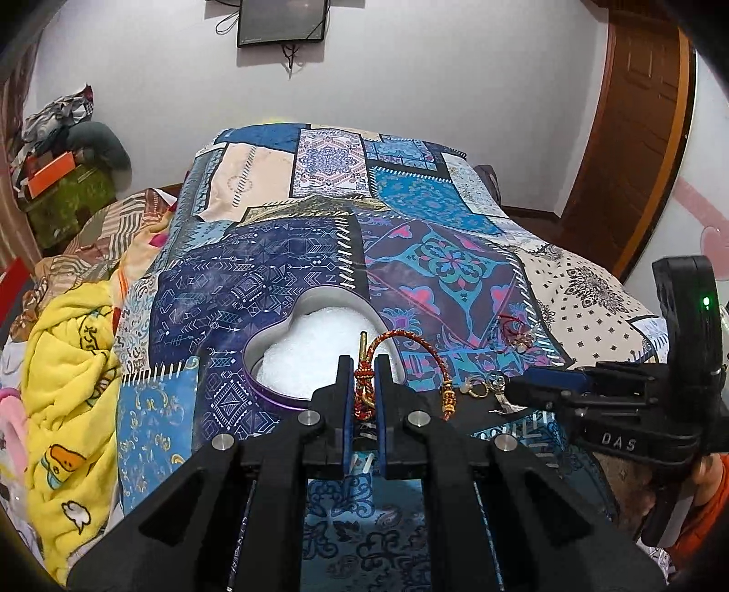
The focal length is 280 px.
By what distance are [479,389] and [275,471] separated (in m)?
0.186

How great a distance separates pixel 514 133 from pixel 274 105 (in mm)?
1428

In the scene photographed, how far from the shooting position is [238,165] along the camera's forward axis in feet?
1.673

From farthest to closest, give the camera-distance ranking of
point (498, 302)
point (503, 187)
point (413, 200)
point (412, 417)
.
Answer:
point (503, 187)
point (413, 200)
point (498, 302)
point (412, 417)

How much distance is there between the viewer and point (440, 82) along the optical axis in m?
1.132

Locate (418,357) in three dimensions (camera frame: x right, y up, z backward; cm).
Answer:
(4.2, -5.0, -21.6)

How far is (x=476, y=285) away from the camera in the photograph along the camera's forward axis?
0.889 ft

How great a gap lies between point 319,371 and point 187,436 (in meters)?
0.108

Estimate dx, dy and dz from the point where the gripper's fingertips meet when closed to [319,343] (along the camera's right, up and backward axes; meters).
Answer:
(-0.031, 0.001, -0.054)

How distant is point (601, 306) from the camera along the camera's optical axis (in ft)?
0.792

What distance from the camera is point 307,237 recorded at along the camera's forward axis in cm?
27.7

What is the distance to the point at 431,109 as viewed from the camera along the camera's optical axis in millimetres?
1250

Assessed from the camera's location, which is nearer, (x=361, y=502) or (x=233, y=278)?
(x=361, y=502)

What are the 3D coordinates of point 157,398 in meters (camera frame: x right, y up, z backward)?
(-0.180, -0.091, -0.180)

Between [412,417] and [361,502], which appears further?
[361,502]

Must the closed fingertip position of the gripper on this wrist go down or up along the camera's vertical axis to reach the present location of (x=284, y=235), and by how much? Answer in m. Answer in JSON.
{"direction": "up", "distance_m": 0.095}

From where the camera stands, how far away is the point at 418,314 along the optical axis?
0.247m

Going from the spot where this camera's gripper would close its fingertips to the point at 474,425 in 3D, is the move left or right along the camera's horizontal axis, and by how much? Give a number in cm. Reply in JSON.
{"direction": "right", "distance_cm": 7.8}

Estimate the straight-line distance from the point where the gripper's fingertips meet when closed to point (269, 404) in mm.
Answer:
70

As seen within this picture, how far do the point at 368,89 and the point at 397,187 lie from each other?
0.945 meters

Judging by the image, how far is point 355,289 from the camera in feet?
0.837

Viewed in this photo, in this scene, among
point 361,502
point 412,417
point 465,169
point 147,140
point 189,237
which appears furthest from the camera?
point 147,140

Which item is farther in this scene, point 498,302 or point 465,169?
point 465,169

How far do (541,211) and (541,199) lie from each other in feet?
0.398

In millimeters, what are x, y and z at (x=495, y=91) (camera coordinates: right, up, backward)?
(756, 1172, -1179)

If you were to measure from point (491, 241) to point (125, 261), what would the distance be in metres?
0.600

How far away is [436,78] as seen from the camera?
1117 millimetres
